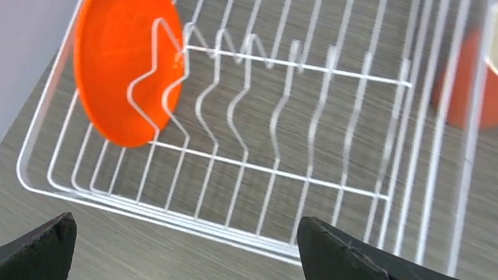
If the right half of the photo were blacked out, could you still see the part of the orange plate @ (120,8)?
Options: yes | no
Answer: yes
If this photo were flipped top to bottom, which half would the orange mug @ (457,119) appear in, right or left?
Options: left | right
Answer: right
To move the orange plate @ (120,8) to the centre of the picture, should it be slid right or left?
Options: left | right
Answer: right
